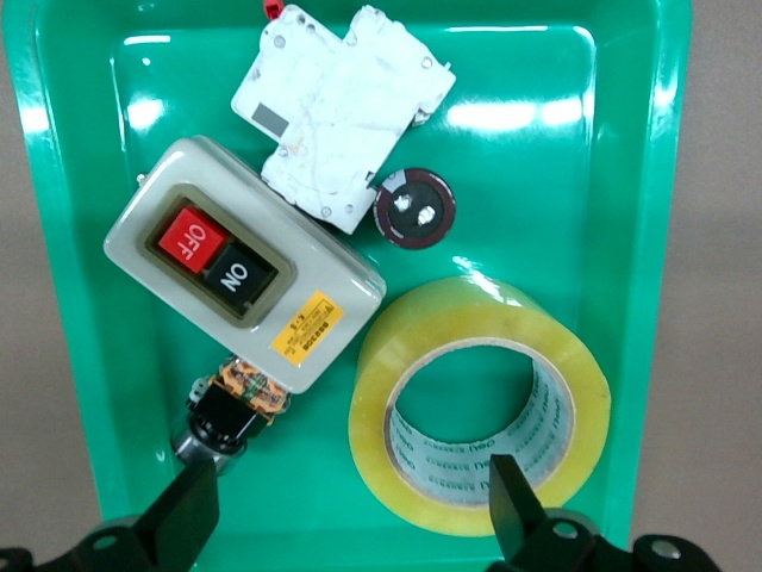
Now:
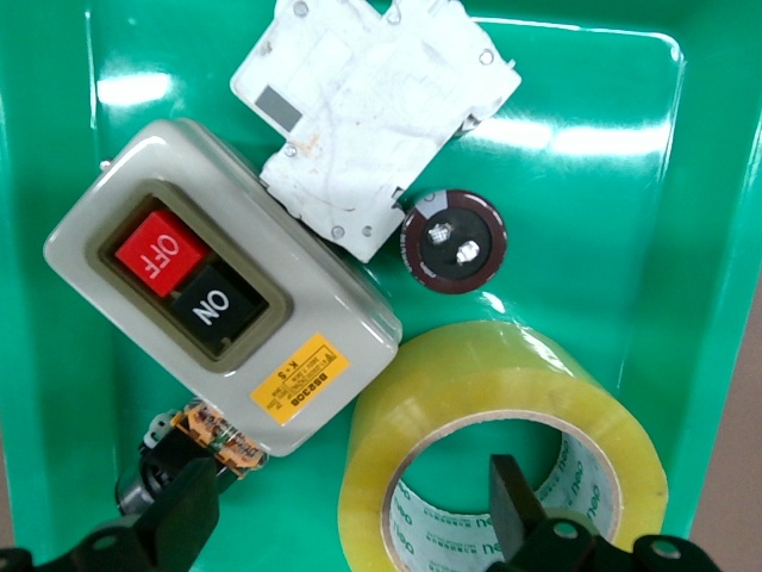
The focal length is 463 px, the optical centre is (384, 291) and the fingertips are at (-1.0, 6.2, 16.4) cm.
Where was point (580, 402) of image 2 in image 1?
[530, 326]
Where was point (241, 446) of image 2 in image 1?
[267, 394]
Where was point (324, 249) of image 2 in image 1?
[316, 226]
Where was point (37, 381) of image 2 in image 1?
[103, 358]
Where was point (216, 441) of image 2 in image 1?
[246, 392]
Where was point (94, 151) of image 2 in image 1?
[126, 170]
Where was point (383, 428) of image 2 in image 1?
[376, 363]
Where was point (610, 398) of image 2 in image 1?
[554, 322]
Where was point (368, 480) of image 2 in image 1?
[369, 406]
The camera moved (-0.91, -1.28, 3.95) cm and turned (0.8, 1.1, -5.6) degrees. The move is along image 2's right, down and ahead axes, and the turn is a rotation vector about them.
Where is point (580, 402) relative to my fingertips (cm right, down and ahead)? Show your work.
Same point in image 1: (530, 326)
Lens distortion: small
With the camera's turn undone = (530, 326) rotated by (-0.8, -1.1, 5.6) degrees = (516, 346)
Parallax in x = 516 − 580 = -64 px
Pixels from centre = 516 − 384 = 132 px
Depth = (focal length × move right − pixels from centre × move ahead) / parallax = (463 × (-0.91) − 132 × 3.95) / (-64) = (-421.33 − 521.4) / (-64) = -942.73 / (-64) = 14.7 cm
Right of the camera = (x − centre x) × depth / focal length = (580 − 384) × 14.7 / 463 = 6.2 cm
Down from the camera = (y − centre y) × depth / focal length = (402 − 291) × 14.7 / 463 = 3.5 cm
From the fingertips = (right, down, depth) − fingertips = (6.2, 3.5, 14.7) − (-1.0, 6.2, 16.4) = (7.2, -2.7, -1.7) cm
Between the fingers? no
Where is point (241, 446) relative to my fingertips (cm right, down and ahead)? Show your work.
Same point in image 1: (267, 394)
Lens distortion: small
With the camera's turn undone = (267, 394) rotated by (-0.8, -1.1, 5.6) degrees = (247, 389)
Parallax in y = 389 − 446 = -57 px
Pixels from centre = 389 − 291 = 98 px
Depth = (focal length × move down − pixels from centre × move ahead) / parallax = (463 × (-1.28) − 98 × 3.95) / (-57) = (-592.64 − 387.1) / (-57) = -979.74 / (-57) = 17.2 cm
Right of the camera = (x − centre x) × depth / focal length = (241 − 384) × 17.2 / 463 = -5.3 cm
Down from the camera = (y − centre y) × depth / focal length = (446 − 291) × 17.2 / 463 = 5.8 cm
From the fingertips = (right, down, depth) − fingertips = (-5.3, 5.8, 17.2) − (-1.0, 6.2, 16.4) = (-4.3, -0.4, 0.8) cm
Between the fingers? maybe
